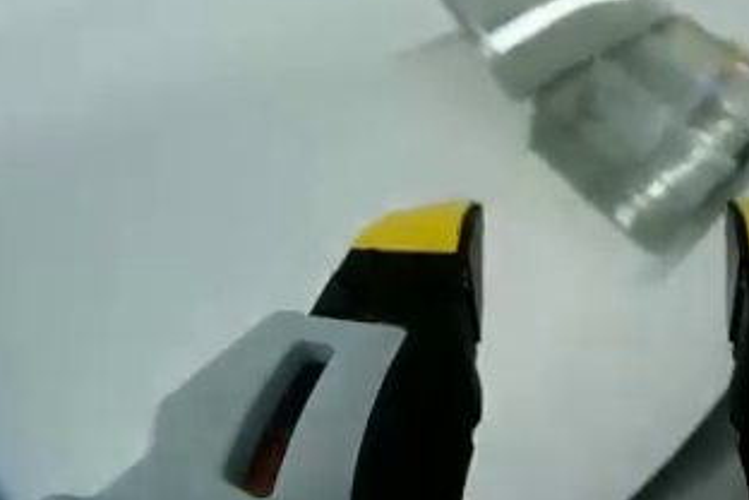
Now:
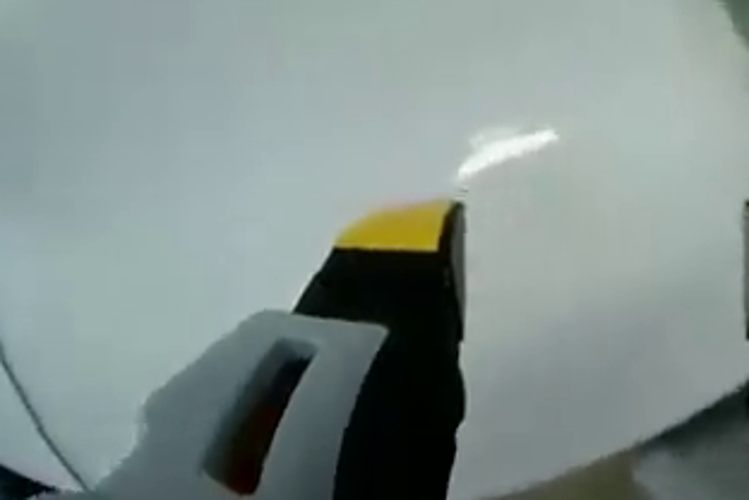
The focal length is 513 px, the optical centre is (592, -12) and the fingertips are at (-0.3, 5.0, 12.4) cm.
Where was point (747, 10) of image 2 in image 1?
[559, 154]
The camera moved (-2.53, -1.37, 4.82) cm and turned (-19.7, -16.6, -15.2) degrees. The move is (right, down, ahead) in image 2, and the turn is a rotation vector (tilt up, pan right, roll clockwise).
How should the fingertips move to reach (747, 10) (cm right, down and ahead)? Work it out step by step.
In image 1: (559, 154)
Lens distortion: too large to triangulate
Estimated depth ≈ 26.5 cm
Right of the camera ≈ 8.3 cm
Down from the camera ≈ 1.2 cm
Offset = (right, down, depth) - fingertips = (8.3, 1.2, 26.5) - (-0.3, 5.0, 12.4) = (8.6, -3.8, 14.1) cm
Between the fingers? no
